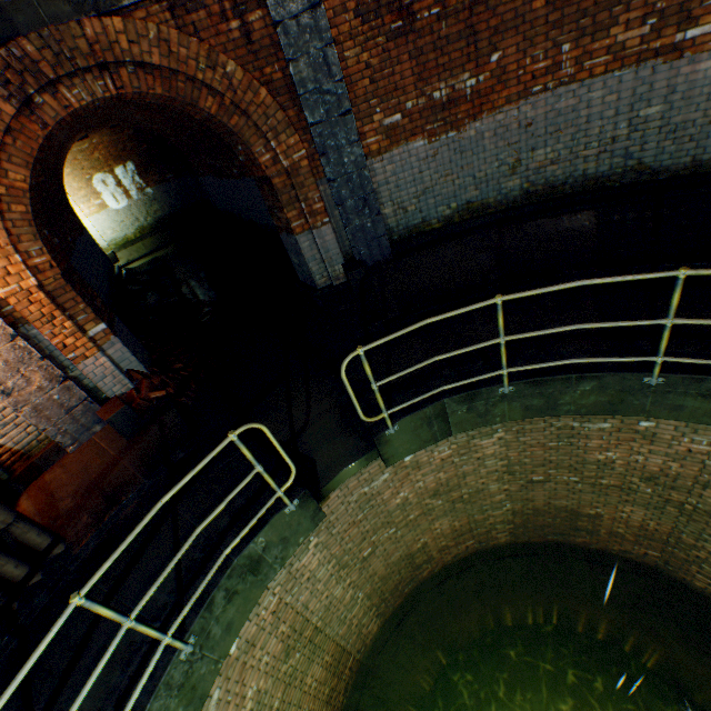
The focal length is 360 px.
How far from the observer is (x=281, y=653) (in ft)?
15.7

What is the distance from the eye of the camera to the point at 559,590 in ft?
28.7

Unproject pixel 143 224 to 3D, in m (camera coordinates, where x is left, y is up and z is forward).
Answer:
(10.51, 6.48, 17.66)

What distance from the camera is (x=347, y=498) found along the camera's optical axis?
5.04 meters

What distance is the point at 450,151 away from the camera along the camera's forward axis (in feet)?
18.7

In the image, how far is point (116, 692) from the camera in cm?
299

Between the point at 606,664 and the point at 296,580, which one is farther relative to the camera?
the point at 606,664

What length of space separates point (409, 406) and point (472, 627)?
30.8 ft

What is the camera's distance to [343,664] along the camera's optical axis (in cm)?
621

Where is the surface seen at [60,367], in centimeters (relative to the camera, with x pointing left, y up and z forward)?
(412, -16, 496)

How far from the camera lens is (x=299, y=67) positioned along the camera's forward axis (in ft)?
15.8

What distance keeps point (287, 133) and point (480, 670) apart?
14.1 m

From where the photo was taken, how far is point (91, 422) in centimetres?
520

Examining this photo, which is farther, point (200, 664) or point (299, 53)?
point (299, 53)

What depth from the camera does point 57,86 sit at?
4.19m

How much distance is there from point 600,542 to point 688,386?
15.4 feet

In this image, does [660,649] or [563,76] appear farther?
[660,649]

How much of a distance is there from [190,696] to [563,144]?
319 inches

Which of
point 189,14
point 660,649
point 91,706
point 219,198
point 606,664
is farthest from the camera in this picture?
point 219,198

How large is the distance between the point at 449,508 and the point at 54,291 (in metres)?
6.91

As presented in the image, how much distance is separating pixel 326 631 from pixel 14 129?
7.96 m

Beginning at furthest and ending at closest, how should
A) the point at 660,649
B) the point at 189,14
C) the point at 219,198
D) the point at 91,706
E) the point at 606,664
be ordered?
the point at 219,198 > the point at 606,664 > the point at 660,649 > the point at 189,14 > the point at 91,706

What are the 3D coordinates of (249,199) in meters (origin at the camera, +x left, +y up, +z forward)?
(2.98, 4.38, 9.97)
